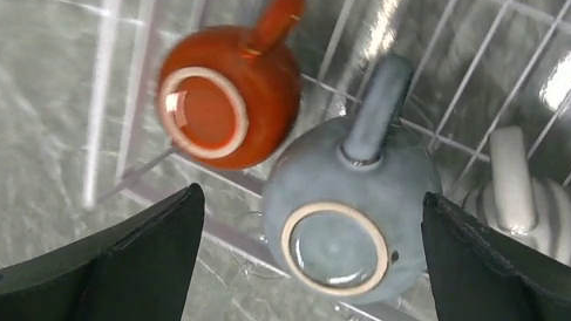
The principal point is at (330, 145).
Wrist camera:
Where would the mug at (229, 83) be in the camera's coordinate system (x forward, y left, z up)? Give x, y, z in mm. (232, 51, 31)
